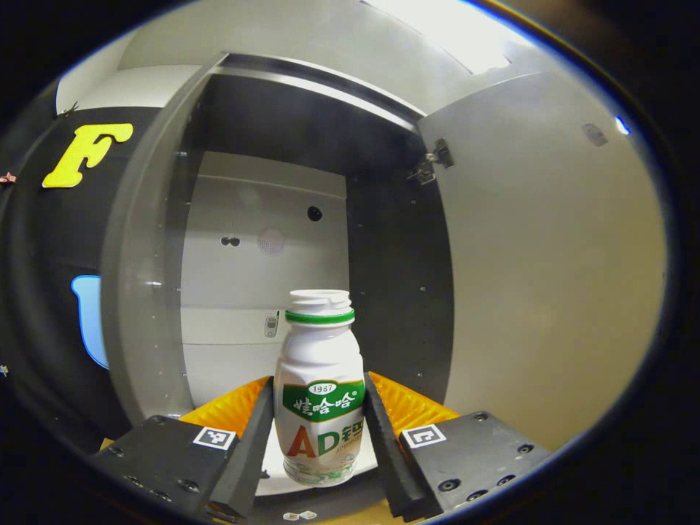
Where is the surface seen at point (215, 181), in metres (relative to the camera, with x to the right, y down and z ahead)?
(-0.262, -0.187, 0.383)

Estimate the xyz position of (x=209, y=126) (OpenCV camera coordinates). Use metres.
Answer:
(-0.231, -0.274, 0.285)

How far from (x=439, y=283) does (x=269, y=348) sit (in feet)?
1.098

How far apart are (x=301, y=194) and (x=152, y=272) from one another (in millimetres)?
383

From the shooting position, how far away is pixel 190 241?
0.353 meters

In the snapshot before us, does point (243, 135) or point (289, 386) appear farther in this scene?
point (243, 135)

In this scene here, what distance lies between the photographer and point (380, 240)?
1.442ft

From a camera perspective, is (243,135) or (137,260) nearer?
(137,260)

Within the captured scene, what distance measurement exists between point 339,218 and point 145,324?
46.3 cm

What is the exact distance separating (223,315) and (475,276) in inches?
16.09

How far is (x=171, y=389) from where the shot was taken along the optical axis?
0.557ft

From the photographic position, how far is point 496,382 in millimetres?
213

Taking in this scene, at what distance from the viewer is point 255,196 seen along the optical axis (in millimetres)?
429

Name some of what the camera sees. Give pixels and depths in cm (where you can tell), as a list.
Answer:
- grey cabinet (143, 292): 12.6 cm
- cabinet door (544, 255)
- white bottle (319, 379): 10.0 cm

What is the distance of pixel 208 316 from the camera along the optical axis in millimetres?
350

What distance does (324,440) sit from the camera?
94 millimetres

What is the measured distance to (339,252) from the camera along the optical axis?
1.728 ft

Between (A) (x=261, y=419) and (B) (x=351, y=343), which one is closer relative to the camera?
(A) (x=261, y=419)
